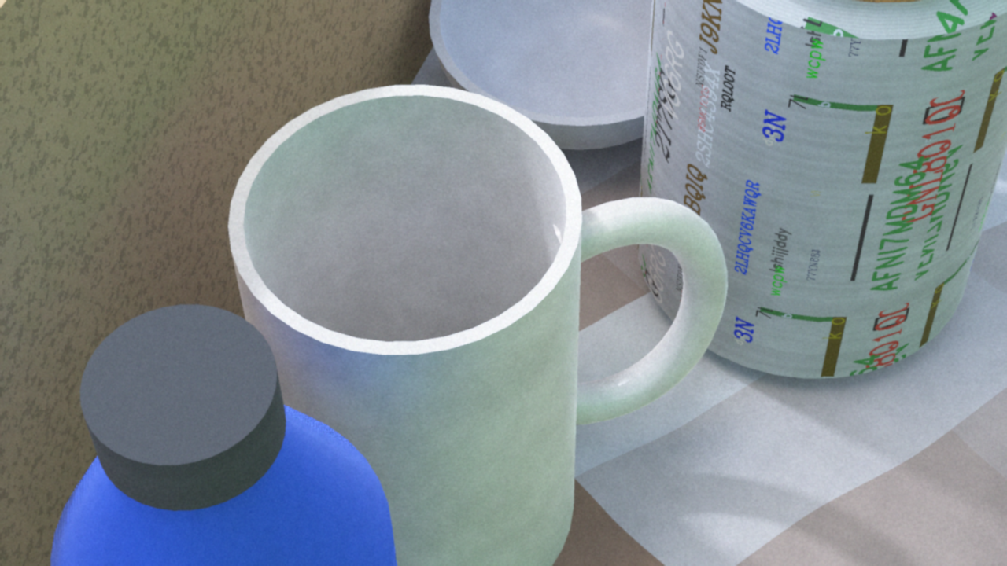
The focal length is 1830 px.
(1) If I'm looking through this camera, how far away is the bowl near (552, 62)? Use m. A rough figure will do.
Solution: 0.54
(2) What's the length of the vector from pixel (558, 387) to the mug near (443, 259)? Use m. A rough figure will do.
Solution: 0.06
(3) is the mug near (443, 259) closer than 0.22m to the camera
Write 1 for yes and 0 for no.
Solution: 0
